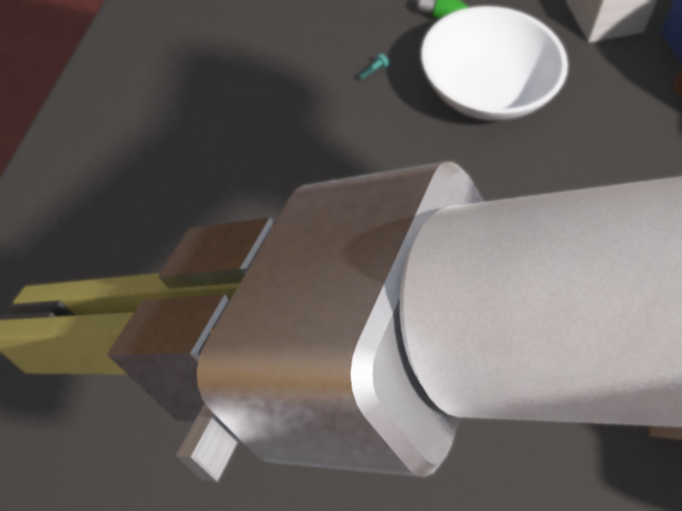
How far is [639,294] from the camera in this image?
14.1 cm

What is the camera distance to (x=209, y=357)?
7.43 inches

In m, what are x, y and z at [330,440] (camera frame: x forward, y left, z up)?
(0.180, 0.002, -0.039)

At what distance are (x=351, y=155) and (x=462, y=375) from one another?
429 millimetres

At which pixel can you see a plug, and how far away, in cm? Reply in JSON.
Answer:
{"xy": [441, 7], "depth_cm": 64.1}

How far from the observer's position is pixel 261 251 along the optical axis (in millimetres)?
208

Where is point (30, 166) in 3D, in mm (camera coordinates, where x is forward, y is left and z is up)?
(574, 207, 59)

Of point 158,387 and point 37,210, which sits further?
point 37,210

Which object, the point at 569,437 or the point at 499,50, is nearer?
the point at 569,437

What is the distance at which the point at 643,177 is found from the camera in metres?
0.579

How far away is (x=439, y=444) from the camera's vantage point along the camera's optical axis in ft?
0.594

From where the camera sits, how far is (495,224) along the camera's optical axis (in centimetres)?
16.5

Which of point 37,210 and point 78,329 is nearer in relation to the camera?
point 78,329

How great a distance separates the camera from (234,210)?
55.9cm

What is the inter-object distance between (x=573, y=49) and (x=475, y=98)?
0.308ft

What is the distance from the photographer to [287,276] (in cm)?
19.4

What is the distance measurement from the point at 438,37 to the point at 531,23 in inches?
2.63

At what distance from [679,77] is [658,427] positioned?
0.880 feet
